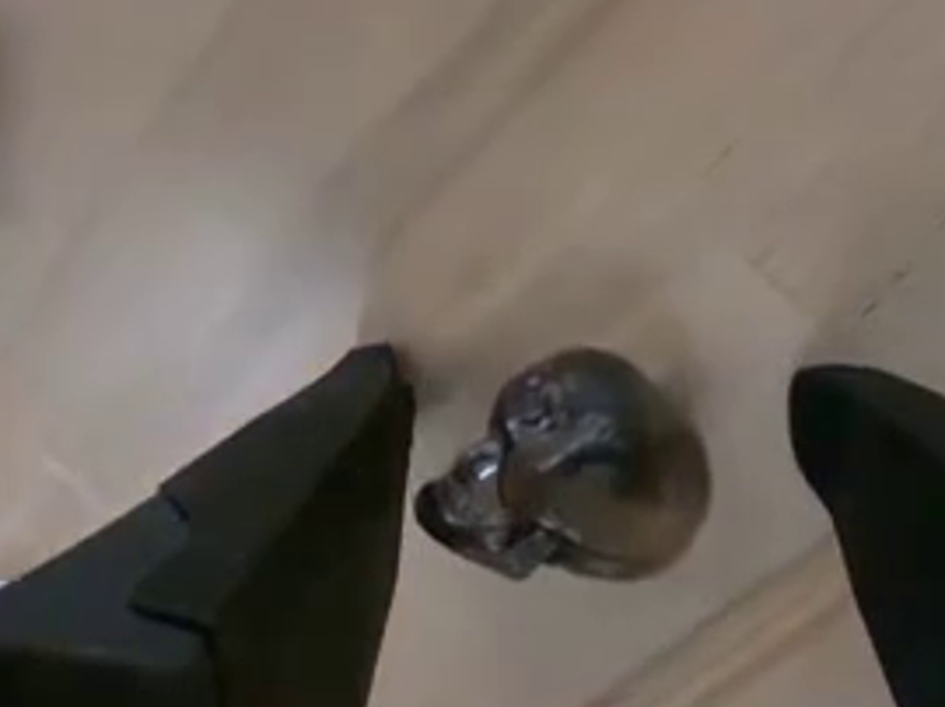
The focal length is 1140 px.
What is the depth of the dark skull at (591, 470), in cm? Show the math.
Physical size ≈ 2.2 cm
Opposite edges: (508, 576), (656, 390)
Apparent size = √((656 − 508)² + (576 − 390)²) = 238 px
Distance from the camera = focal length × physical size ÷ apparent size = 1140 × 2.2 ÷ 238 = 10.5 cm
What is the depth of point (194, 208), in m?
0.095
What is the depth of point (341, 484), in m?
0.078
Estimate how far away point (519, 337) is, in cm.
9.9
